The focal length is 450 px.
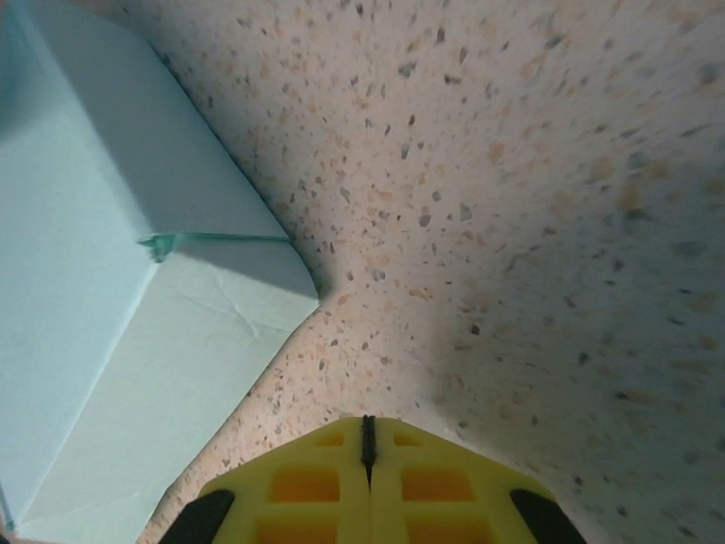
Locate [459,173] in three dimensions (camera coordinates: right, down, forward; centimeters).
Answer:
(2.1, -2.2, 9.6)

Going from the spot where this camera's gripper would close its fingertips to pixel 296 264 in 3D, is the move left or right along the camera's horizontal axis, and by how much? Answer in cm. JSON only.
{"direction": "left", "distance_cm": 2.0}

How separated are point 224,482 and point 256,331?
56 millimetres

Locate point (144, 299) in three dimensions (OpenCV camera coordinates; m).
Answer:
(-0.049, 0.005, 0.098)

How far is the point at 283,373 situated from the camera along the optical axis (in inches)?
5.19

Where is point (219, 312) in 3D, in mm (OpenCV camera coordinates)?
(-35, 9, 108)

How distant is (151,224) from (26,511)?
0.12m

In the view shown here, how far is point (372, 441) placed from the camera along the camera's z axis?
0.08 metres

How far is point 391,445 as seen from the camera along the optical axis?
75 millimetres

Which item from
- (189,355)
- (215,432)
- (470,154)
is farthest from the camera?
(215,432)

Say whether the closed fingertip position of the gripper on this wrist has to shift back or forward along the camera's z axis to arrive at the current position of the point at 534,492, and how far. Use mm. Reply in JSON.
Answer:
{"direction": "back", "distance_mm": 32}

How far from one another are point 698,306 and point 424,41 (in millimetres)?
76

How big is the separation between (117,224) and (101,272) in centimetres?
1.5

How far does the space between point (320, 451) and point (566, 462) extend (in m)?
0.05

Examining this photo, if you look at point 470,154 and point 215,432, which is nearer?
point 470,154

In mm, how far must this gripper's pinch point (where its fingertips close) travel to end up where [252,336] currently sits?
44

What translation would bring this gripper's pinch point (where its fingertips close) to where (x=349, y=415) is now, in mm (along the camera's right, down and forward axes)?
(-5, 3, 26)

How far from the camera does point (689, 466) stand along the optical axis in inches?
3.02

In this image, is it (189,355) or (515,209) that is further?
(189,355)

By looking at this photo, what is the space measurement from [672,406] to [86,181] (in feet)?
0.43

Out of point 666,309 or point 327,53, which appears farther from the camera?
point 327,53

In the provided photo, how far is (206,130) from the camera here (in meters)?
0.14

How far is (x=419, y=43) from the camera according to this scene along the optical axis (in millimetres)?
99

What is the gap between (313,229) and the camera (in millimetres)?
121

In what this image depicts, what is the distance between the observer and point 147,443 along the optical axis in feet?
0.46

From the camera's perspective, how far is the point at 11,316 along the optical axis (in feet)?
0.47

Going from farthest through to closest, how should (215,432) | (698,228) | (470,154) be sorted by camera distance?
(215,432)
(470,154)
(698,228)
